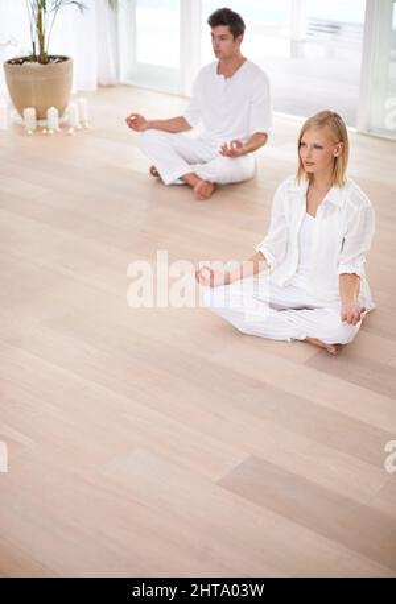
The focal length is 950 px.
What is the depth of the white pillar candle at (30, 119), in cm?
486.7
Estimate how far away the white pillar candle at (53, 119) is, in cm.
490.6
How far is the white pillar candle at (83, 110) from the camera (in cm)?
497.7
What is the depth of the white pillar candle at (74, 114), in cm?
496.1
